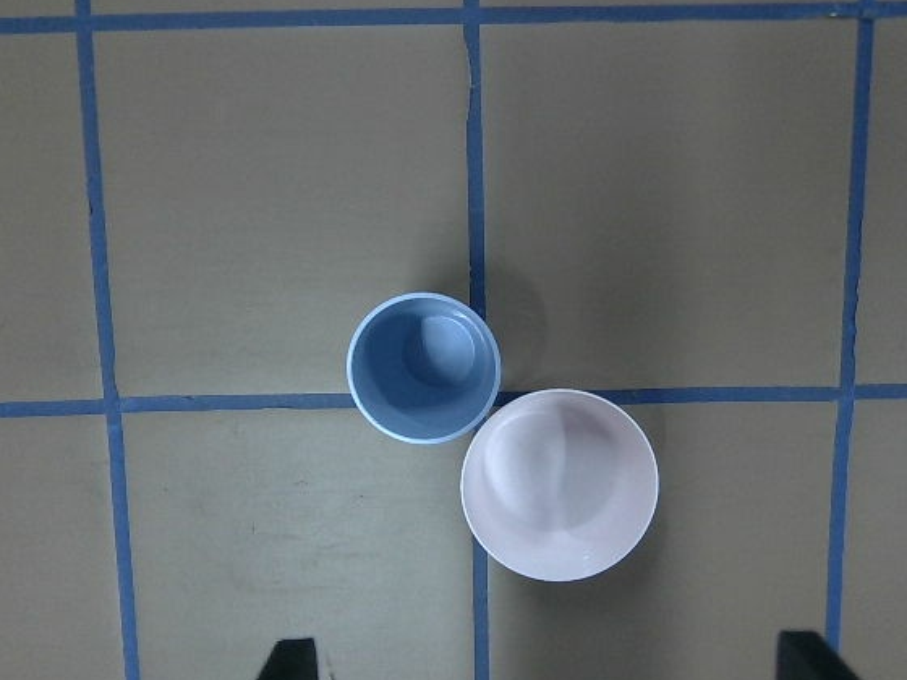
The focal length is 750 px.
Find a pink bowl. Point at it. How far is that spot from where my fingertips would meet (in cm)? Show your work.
Where the fingertips would meet: at (542, 651), depth: about 16.0 cm
Pink bowl: at (559, 484), depth: about 49.5 cm
Ahead = object depth - fingertip depth = 49.5 - 16.0 = 33.5 cm
Right of the fingertips: about 3.8 cm
Down from the fingertips: about 1.1 cm
Total distance = sqrt(ahead^2 + right^2 + down^2) = sqrt(33.5^2 + 3.8^2 + 1.1^2) = 33.7 cm
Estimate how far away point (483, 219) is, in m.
0.475
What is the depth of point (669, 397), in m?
0.488
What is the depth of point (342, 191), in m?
0.474
